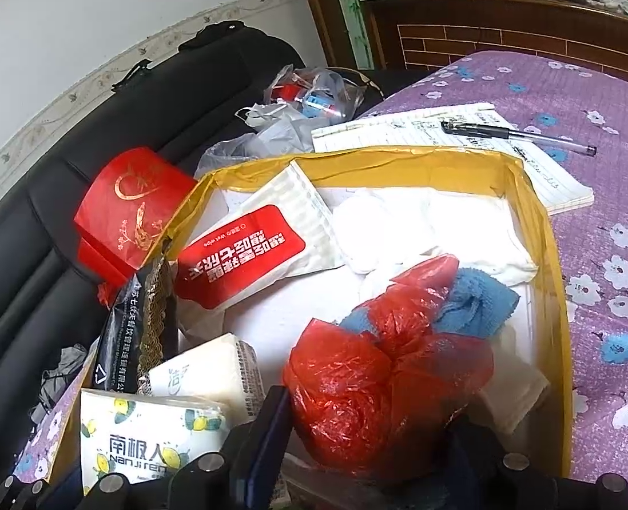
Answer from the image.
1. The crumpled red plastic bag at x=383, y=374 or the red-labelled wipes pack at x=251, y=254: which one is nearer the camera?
crumpled red plastic bag
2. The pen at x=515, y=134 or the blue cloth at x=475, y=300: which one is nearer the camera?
blue cloth
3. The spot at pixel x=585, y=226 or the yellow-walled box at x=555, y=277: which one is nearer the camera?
yellow-walled box at x=555, y=277
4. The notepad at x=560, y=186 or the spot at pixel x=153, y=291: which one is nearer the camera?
spot at pixel x=153, y=291
